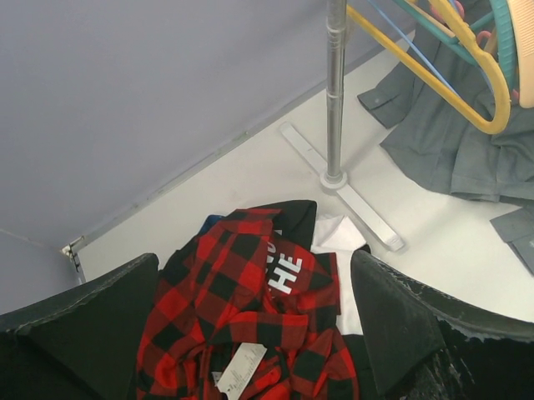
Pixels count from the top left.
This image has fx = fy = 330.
By how much, and which way, is the tag near (234, 379) off to the side of the gripper? Answer in a sentence.
=> With respect to the gripper tips, the lateral displacement of the tag near (234, 379) is 4.1 cm to the left.
What's the approach-axis offset to the shirt near (242, 283) from the fingertips? Answer in a sentence.
=> Along the tool axis, the shirt near (242, 283) sits beyond the tool tip by 15.7 cm.
is the shirt near (242, 283) more right than the gripper fingers
=> No
